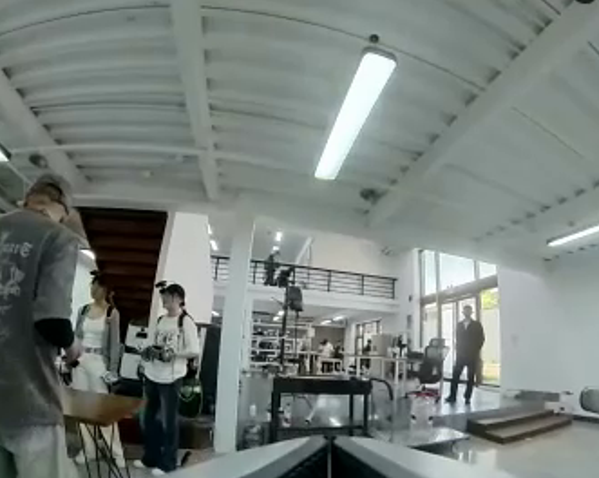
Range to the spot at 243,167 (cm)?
It's about 291.5 cm away.
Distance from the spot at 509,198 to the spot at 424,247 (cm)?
My estimate is 128.8 cm.
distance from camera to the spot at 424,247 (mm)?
Its depth is about 3590 mm.
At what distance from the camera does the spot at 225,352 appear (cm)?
It's 261.0 cm away.
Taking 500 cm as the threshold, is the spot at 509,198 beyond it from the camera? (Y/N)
N
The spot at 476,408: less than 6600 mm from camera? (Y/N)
Y
